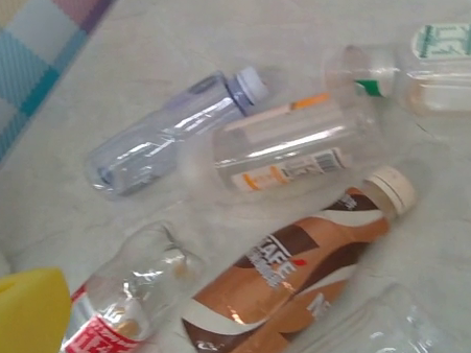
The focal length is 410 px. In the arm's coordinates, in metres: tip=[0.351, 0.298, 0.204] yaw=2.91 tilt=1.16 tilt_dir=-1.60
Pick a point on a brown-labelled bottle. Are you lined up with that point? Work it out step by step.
Brown-labelled bottle: at (248, 313)
Where the gripper would land, going straight down: below the image
Offset right in the image ≈ -0.073 m
Offset up in the image ≈ 0.030 m
Image right, in the arm's axes = (cos(yaw), sin(yaw)) = (cos(2.91), sin(2.91)) = (-0.973, 0.230)
Image up, in the arm's axes = (-sin(yaw), cos(yaw)) = (-0.230, -0.973)
Move = offset right × image right + offset up × image up = -0.073 × (-0.973, 0.230) + 0.030 × (-0.230, -0.973) = (0.064, -0.046) m
Target = tip + move = (0.351, 0.298) + (0.064, -0.046) = (0.415, 0.252) m
Length of the move = √(0.064² + (-0.046)²) = 0.079 m
Lined up (within 0.02 m)? 0.079 ≥ 0.02, so no
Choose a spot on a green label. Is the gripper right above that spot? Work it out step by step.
Green label: at (462, 39)
Where the gripper would land, going straight down: below the image
Offset right in the image ≈ 0.082 m
Offset up in the image ≈ 0.180 m
Image right, in the arm's axes = (cos(yaw), sin(yaw)) = (cos(2.91), sin(2.91)) = (-0.973, 0.230)
Image up, in the arm's axes = (-sin(yaw), cos(yaw)) = (-0.230, -0.973)
Move = offset right × image right + offset up × image up = 0.082 × (-0.973, 0.230) + 0.180 × (-0.230, -0.973) = (-0.121, -0.156) m
Target = tip + move = (0.351, 0.298) + (-0.121, -0.156) = (0.230, 0.142) m
Length of the move = √((-0.121)² + (-0.156)²) = 0.197 m
Lined up (within 0.02 m)? 0.197 ≥ 0.02, so no
